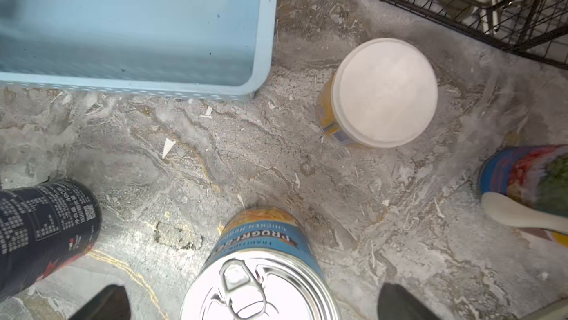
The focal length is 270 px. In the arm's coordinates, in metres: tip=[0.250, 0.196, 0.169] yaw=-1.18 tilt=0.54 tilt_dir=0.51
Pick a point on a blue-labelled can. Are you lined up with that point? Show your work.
Blue-labelled can: pixel (259, 308)
Spot straight below the gripper: (267, 254)
Gap right in the image ≈ -0.004 m
Gap up in the image ≈ -0.024 m
Image right, in the arm's axes = (cos(yaw), sin(yaw)) = (cos(-1.18), sin(-1.18)) = (0.381, -0.925)
Image up, in the arm's axes = (-sin(yaw), cos(yaw)) = (0.925, 0.381)
Move = gap right · image right + gap up · image up = -0.004 · (0.381, -0.925) + (-0.024) · (0.925, 0.381) = (-0.024, -0.005) m
Target = tip + move = (0.250, 0.196) + (-0.024, -0.005) = (0.226, 0.191) m
Distance to move = √((-0.024)² + (-0.005)²) = 0.025 m
Lined up (within 0.02 m)? 0.025 ≥ 0.02, so no
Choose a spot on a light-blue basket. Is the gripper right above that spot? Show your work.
Light-blue basket: pixel (109, 21)
Spot straight below the gripper: (267, 254)
Gap right in the image ≈ -0.160 m
Gap up in the image ≈ 0.172 m
Image right, in the arm's axes = (cos(yaw), sin(yaw)) = (cos(-1.18), sin(-1.18)) = (0.381, -0.925)
Image up, in the arm's axes = (-sin(yaw), cos(yaw)) = (0.925, 0.381)
Move = gap right · image right + gap up · image up = -0.160 · (0.381, -0.925) + 0.172 · (0.925, 0.381) = (0.098, 0.214) m
Target = tip + move = (0.250, 0.196) + (0.098, 0.214) = (0.348, 0.410) m
Distance to move = √(0.098² + 0.214²) = 0.235 m
Lined up (within 0.02 m)? 0.235 ≥ 0.02, so no
